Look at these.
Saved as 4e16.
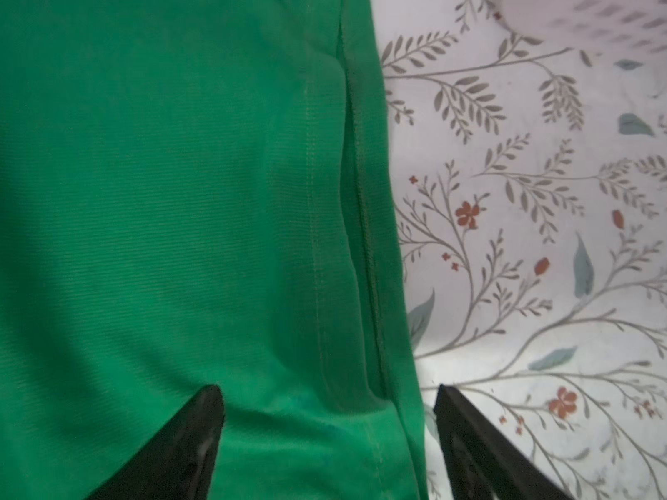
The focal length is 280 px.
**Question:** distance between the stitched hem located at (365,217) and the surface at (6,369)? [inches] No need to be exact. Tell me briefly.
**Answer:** About 7 inches.

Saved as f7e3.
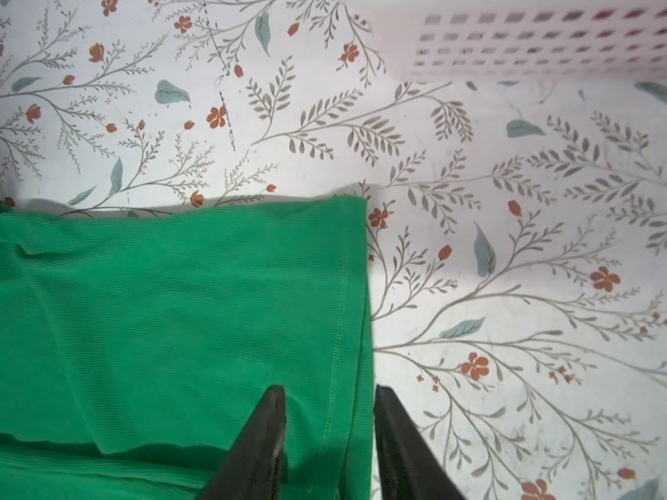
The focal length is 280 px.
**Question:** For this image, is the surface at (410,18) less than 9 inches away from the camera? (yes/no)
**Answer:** yes

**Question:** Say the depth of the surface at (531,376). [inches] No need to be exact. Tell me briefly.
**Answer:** Maybe 7 inches.

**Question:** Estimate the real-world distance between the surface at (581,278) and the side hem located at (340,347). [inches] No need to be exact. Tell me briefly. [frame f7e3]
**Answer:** roughly 6 inches

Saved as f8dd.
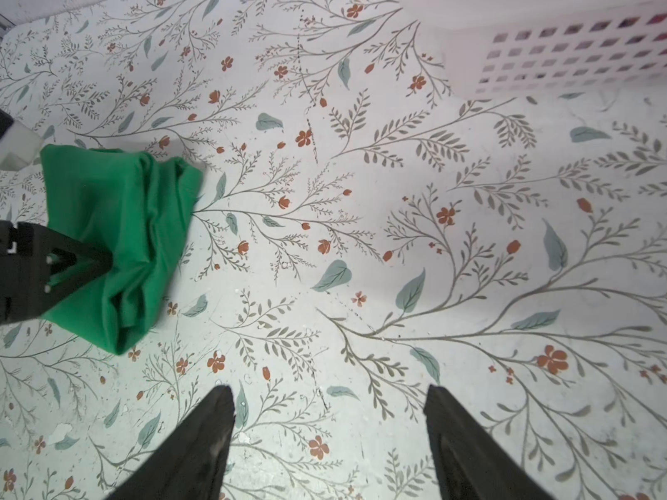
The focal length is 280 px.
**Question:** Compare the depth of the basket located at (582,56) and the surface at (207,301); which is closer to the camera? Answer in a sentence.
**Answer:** That would be the basket located at (582,56).

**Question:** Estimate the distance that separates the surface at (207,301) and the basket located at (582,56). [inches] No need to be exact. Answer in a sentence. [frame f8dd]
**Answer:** The distance is about 12 inches.

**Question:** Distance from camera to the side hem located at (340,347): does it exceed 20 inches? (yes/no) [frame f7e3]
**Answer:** no

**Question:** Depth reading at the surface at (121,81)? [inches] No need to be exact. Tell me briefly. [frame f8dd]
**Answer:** 14 inches or so.

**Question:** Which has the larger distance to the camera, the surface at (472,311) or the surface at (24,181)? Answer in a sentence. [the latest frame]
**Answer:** I'd go with the surface at (24,181).

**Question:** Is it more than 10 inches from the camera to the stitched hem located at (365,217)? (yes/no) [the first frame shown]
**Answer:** no

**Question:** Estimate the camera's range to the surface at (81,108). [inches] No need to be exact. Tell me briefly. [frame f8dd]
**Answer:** Looks like 15 inches.

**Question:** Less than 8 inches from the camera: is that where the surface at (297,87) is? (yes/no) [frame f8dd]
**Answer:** no

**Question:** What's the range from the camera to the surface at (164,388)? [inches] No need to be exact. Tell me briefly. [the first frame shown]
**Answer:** Around 5 inches.

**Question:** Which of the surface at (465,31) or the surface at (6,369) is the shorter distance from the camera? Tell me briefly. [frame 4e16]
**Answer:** Going with the surface at (6,369).

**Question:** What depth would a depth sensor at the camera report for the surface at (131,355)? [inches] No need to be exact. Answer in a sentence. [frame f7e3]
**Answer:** Its depth is about 8 inches.

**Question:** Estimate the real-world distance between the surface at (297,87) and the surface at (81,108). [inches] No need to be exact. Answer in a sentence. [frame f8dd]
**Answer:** It's about 13 inches.

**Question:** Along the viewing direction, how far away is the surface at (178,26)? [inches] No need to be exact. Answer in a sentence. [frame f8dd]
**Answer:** I'd say 14 inches.

